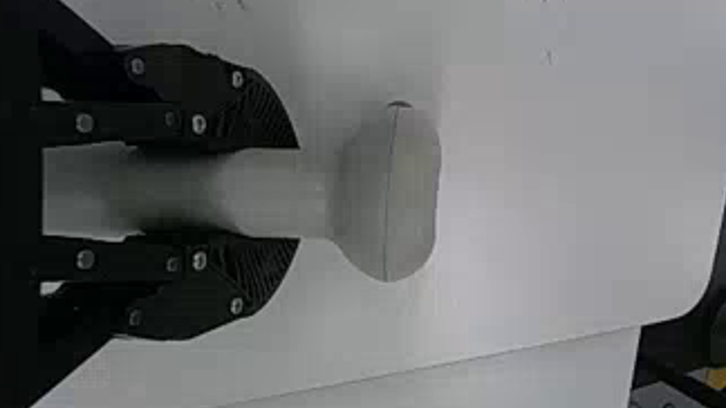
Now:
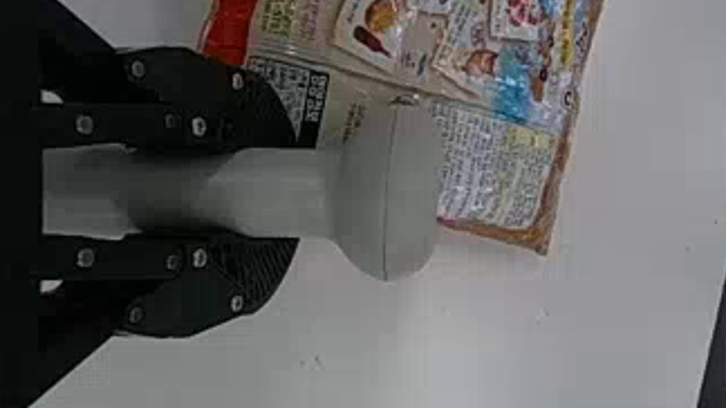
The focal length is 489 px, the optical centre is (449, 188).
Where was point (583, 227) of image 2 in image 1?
out of view
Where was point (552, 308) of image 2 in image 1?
out of view
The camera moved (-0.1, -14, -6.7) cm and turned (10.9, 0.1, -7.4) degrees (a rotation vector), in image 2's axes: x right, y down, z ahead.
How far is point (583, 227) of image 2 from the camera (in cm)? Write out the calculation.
Match in image 1: out of view, so can't triangulate
Depth by eye ~ 36.6 cm
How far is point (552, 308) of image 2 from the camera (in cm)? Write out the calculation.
Match in image 1: out of view, so can't triangulate
Depth by eye ~ 35.7 cm
